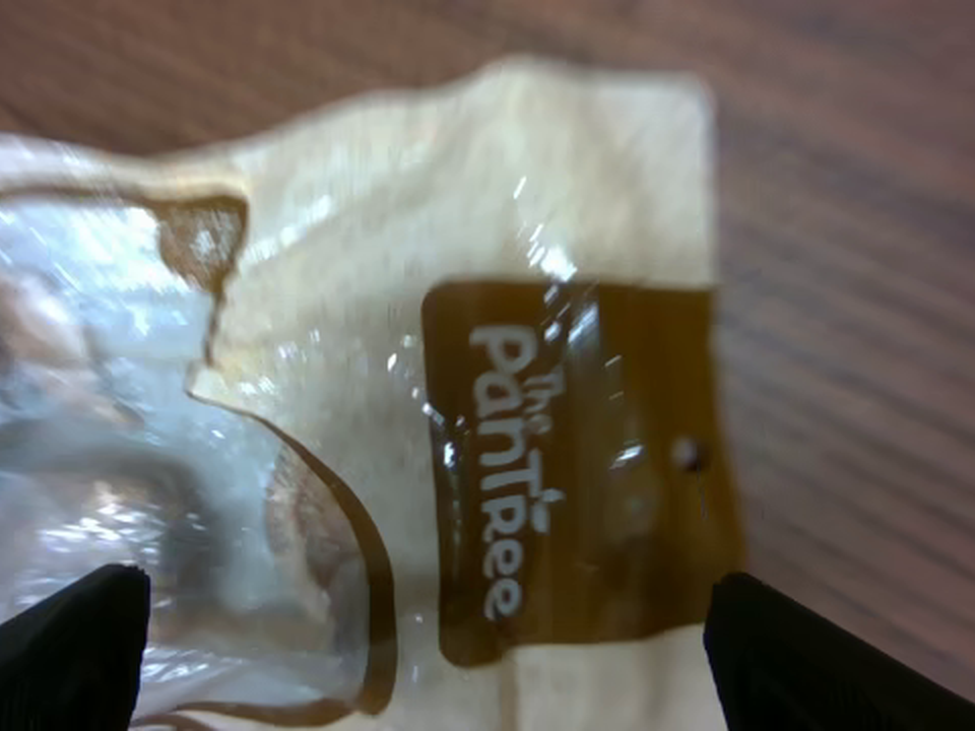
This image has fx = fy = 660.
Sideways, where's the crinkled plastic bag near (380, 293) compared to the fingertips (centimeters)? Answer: left 1.1 cm
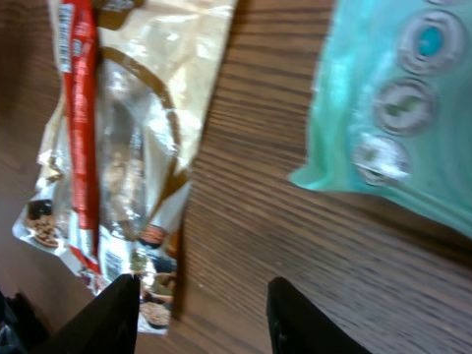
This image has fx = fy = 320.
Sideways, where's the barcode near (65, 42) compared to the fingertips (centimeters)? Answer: left 7.1 cm
